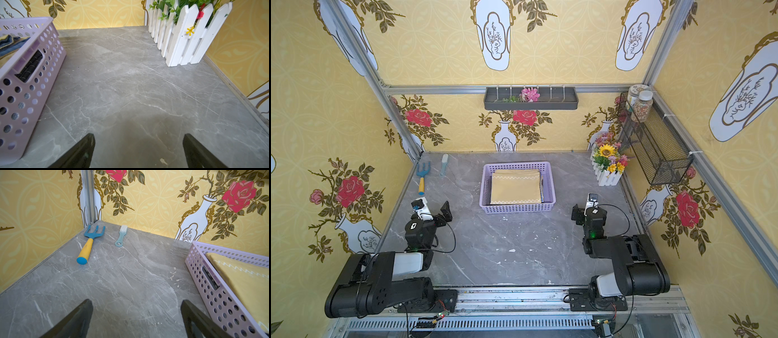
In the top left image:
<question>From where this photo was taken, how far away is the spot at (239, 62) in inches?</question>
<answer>9.9 inches.</answer>
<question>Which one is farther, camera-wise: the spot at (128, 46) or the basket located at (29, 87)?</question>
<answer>The spot at (128, 46).</answer>
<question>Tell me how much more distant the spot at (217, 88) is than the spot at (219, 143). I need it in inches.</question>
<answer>2.7 inches.</answer>
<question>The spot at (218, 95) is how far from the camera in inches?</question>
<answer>8.1 inches.</answer>
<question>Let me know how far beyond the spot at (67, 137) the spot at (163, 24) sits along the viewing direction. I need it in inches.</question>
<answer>3.3 inches.</answer>
